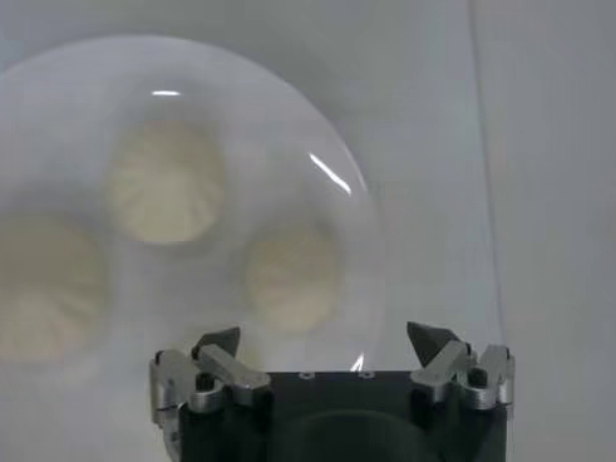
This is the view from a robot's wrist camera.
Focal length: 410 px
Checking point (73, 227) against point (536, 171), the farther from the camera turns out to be point (536, 171).
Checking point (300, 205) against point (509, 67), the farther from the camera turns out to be point (509, 67).
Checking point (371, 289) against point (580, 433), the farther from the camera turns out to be point (580, 433).
